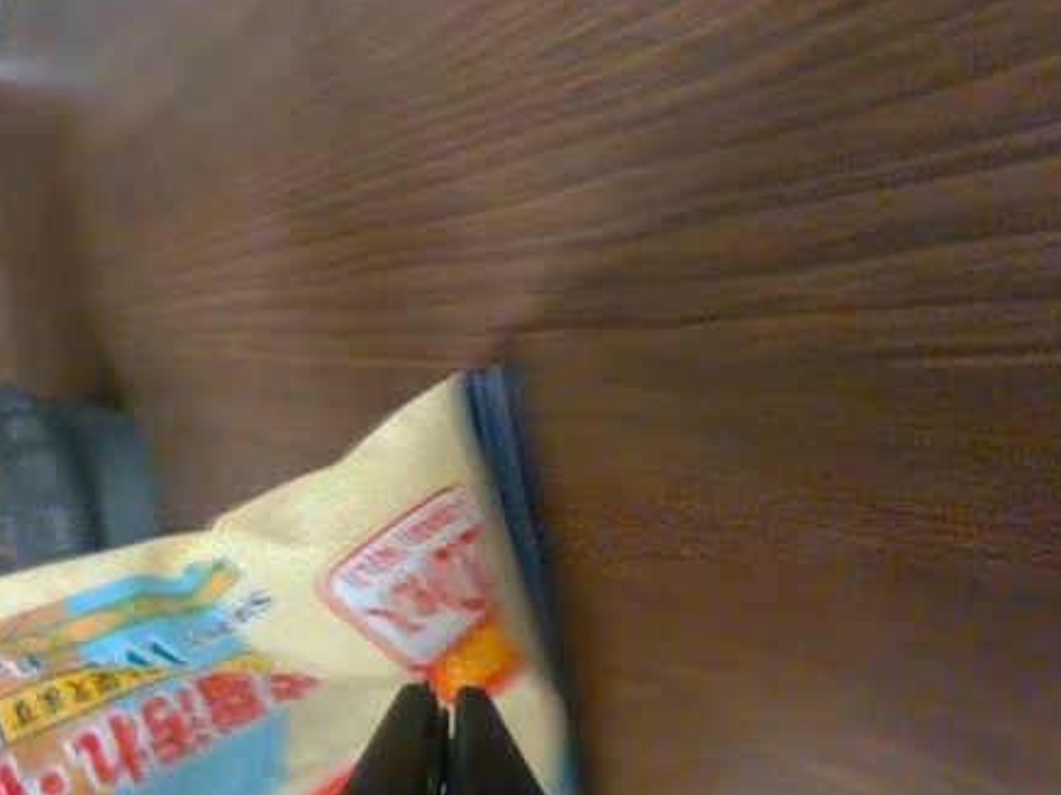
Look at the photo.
Wider than 2 cm? I mean the red pkt at (410, 586).
Yes
